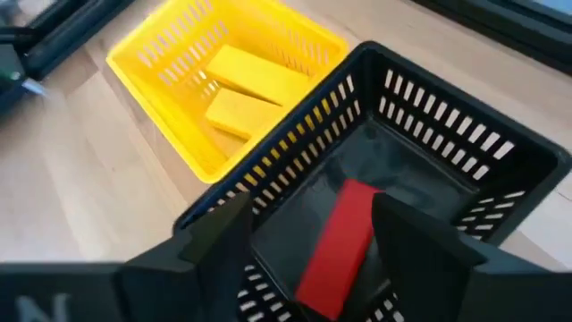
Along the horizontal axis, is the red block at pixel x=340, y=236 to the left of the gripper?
no

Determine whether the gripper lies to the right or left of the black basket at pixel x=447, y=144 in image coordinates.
left

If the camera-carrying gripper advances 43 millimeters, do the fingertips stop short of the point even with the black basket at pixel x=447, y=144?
yes

